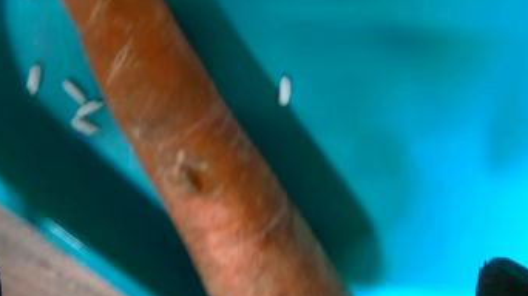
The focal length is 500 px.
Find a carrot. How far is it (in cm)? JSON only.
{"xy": [277, 292], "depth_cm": 10.2}
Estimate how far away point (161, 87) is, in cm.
8.9
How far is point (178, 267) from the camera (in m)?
0.120
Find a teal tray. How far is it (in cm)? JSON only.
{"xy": [504, 128], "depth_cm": 11.3}
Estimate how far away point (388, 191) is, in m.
0.121
